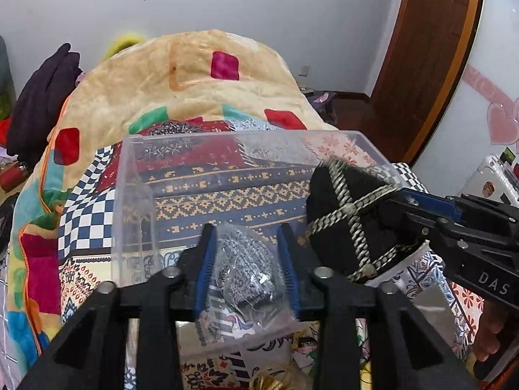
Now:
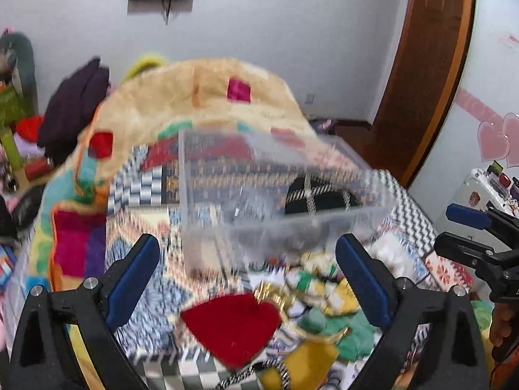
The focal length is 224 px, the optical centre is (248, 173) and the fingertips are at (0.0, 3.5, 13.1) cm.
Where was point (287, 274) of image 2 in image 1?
[295, 352]
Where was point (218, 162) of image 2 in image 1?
[193, 174]
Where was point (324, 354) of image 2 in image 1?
out of view
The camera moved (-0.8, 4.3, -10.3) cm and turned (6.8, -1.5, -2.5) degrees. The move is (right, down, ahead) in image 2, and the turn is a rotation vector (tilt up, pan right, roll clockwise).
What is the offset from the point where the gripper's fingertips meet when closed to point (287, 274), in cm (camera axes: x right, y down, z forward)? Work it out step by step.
Same point in image 1: (295, 352)
Lens distortion: too large to triangulate
Depth ~ 21.0 cm
Right of the camera ~ 4.0 cm
Down from the camera ~ 10.2 cm
From the fingertips = (right, down, depth) - fingertips = (4.0, 10.2, 21.0) - (0.0, 3.5, 13.1) = (4.0, 6.7, 7.9) cm
Between the fingers? no
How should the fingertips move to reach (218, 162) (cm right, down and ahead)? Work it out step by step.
Same point in image 1: (193, 174)
Lens distortion: small
Corrected for the turn = (193, 174) rotated by (-6.8, 1.5, 2.5) degrees = (198, 198)
Disparity in y = 198 - 162 = 36 px
Pixels from centre = 198 - 173 = 25 px
Depth = (focal length * move down - pixels from centre * move ahead) / disparity = (224 * 4.3 - 25 * (-10.3)) / 36 = (963.2 - (-257.5)) / 36 = 1220.7 / 36 = 33.9 cm
Right of the camera = (x - centre x) * depth / focal length = (218 - 248) * 33.9 / 224 = -4.5 cm
Down from the camera = (y - centre y) * depth / focal length = (162 - 173) * 33.9 / 224 = -1.7 cm
From the fingertips = (right, down, depth) - fingertips = (-4.5, -1.7, 33.9) - (0.0, 3.5, 13.1) = (-4.5, -5.2, 20.8) cm
Between the fingers? no
